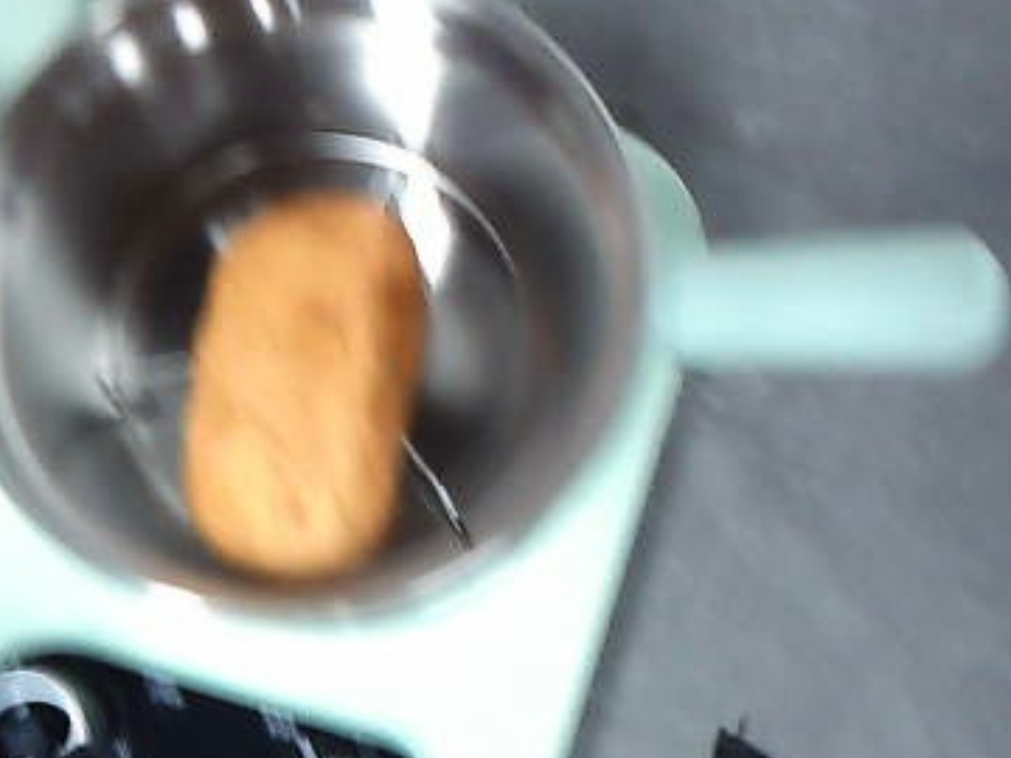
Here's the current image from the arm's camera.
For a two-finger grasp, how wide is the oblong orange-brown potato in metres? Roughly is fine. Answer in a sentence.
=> The span of the oblong orange-brown potato from edge to edge is 0.05 m.
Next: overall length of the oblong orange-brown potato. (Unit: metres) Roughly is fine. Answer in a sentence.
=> Measured along its longest side, the oblong orange-brown potato is about 0.09 m.
